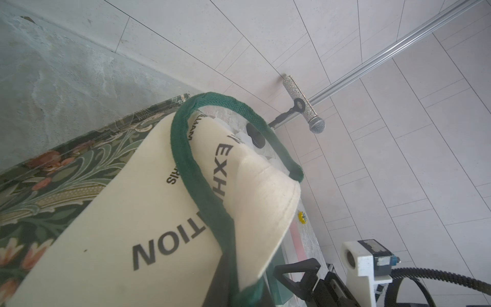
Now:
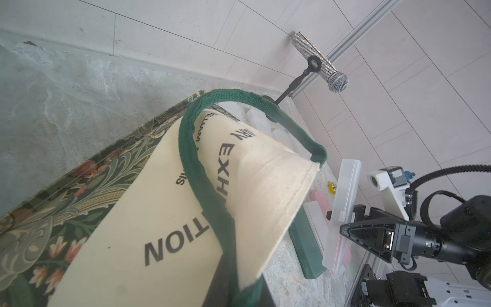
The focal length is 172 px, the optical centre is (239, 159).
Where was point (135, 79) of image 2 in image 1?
[135, 81]
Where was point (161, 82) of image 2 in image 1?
[160, 89]
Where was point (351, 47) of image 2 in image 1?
[328, 98]
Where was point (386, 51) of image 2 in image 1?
[353, 107]
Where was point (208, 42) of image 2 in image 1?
[211, 64]
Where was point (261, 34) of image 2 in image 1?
[258, 69]
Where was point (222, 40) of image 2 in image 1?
[224, 65]
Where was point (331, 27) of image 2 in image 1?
[314, 78]
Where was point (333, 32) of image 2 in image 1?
[315, 82]
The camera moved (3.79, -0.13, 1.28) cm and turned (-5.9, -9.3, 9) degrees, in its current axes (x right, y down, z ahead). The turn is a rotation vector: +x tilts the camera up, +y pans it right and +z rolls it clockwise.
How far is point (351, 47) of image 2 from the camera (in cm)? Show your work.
In image 1: (328, 98)
Lens distortion: small, but non-square pixels can throw off triangulation
Estimated depth ≈ 70.9 cm
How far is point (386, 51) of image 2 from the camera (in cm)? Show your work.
In image 1: (353, 107)
Lens distortion: small, but non-square pixels can throw off triangulation
Estimated depth ≈ 64.0 cm
